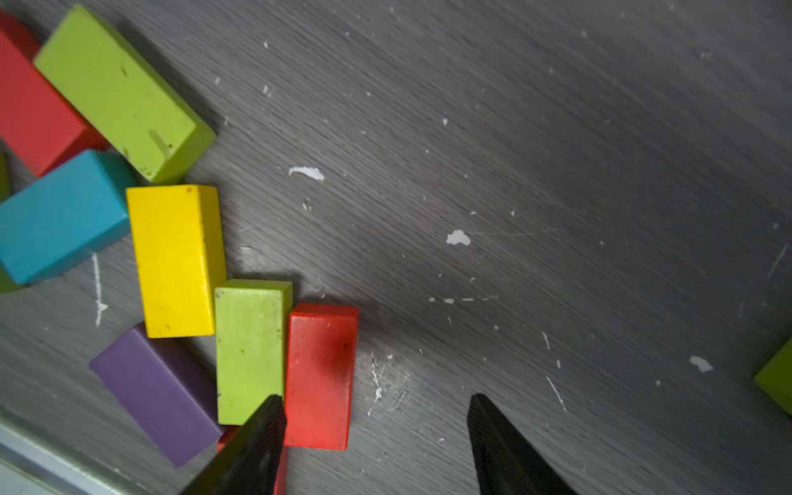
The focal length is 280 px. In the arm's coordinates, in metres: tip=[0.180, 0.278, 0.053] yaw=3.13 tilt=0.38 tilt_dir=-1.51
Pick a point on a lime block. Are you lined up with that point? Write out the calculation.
Lime block: at (248, 347)
Where the gripper would land: (387, 355)
Offset right in the image ≈ -0.059 m
Offset up in the image ≈ 0.008 m
Image right, in the arm's axes = (cos(yaw), sin(yaw)) = (cos(3.13), sin(3.13)) = (-1.000, 0.012)
Image up, in the arm's axes = (-sin(yaw), cos(yaw)) = (-0.012, -1.000)
Move = offset right × image right + offset up × image up = -0.059 × (-1.000, 0.012) + 0.008 × (-0.012, -1.000) = (0.059, -0.009) m
Target = tip + move = (0.180, 0.278) + (0.059, -0.009) = (0.239, 0.269) m
Distance to move = √(0.059² + (-0.009)²) = 0.060 m
Lined up (within 0.02 m)? 0.060 ≥ 0.02, so no
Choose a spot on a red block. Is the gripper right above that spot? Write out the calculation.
Red block: at (319, 377)
Where the gripper would land: (387, 355)
Offset right in the image ≈ -0.029 m
Offset up in the image ≈ -0.004 m
Image right, in the arm's axes = (cos(yaw), sin(yaw)) = (cos(3.13), sin(3.13)) = (-1.000, 0.012)
Image up, in the arm's axes = (-sin(yaw), cos(yaw)) = (-0.012, -1.000)
Move = offset right × image right + offset up × image up = -0.029 × (-1.000, 0.012) + (-0.004) × (-0.012, -1.000) = (0.029, 0.004) m
Target = tip + move = (0.180, 0.278) + (0.029, 0.004) = (0.209, 0.282) m
Distance to move = √(0.029² + 0.004²) = 0.029 m
Lined up (within 0.02 m)? 0.029 ≥ 0.02, so no
